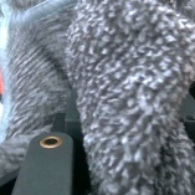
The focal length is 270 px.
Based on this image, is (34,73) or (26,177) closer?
(26,177)

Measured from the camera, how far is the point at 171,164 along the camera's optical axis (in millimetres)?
66

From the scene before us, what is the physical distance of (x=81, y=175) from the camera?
0.244 feet

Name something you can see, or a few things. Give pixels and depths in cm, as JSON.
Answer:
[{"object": "cloth", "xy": [139, 59], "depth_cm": 6.6}]

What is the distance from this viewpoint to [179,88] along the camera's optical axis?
6.5 centimetres

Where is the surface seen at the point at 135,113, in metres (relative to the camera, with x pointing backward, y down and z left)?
(-0.063, 0.004, -0.009)

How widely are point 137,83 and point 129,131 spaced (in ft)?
0.037

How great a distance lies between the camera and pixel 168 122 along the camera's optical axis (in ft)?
0.208

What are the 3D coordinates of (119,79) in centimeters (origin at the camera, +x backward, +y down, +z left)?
(-6.6, -0.4, -0.6)

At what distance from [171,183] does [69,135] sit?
29 mm

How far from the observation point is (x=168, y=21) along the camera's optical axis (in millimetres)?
67

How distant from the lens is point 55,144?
0.072 metres

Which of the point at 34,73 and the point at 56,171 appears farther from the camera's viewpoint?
the point at 34,73

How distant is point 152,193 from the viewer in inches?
2.39

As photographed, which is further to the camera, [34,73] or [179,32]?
[34,73]

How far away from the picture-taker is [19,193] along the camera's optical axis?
0.181 feet

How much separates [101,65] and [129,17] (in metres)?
0.014
